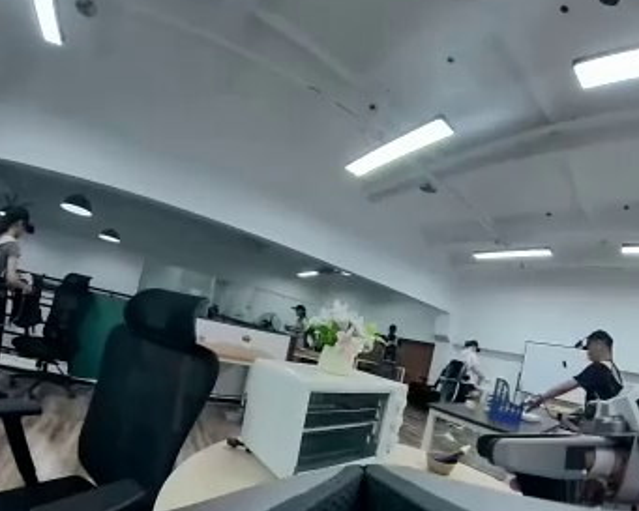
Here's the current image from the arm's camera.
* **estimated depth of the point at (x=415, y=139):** 7.6 ft.
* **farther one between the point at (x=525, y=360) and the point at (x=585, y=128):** The point at (x=525, y=360).
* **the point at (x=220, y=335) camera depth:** 10.1 ft.
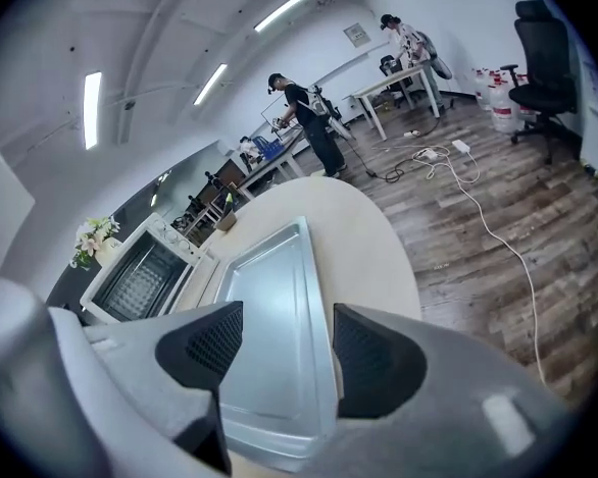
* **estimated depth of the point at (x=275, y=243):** 0.9 ft.
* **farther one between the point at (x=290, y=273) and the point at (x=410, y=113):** The point at (x=410, y=113).
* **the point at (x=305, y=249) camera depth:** 0.7 ft.
